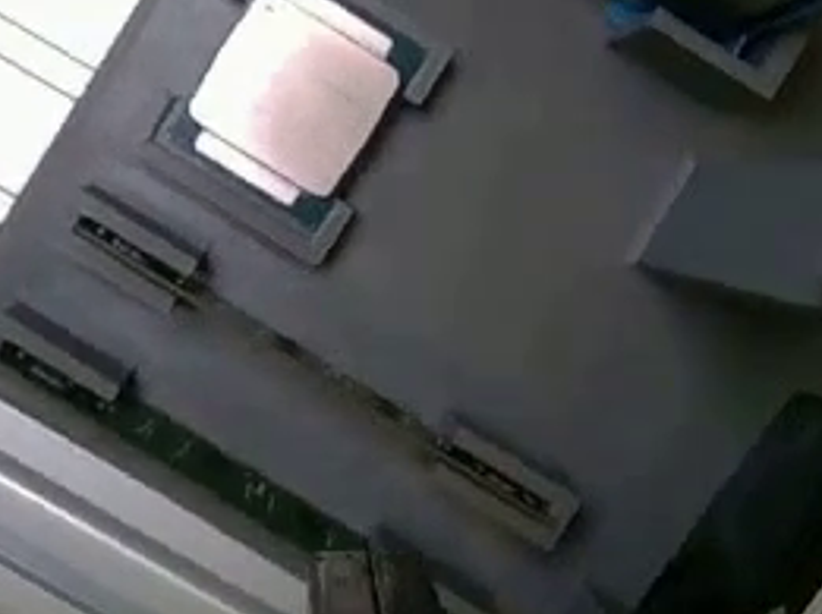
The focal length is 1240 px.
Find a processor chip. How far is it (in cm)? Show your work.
Position in the image: (294, 96)
Edges: (241, 177), (348, 11)
Apparent size = sqrt((348 - 241)^2 + (177 - 11)^2) = 197 px
Real size ≈ 4.9 cm
Distance = focal length * real size / apparent size = 1240 * 4.9 / 197 = 30.8 cm
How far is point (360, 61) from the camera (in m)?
0.307
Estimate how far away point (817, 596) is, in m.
0.250
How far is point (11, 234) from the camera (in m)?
0.325
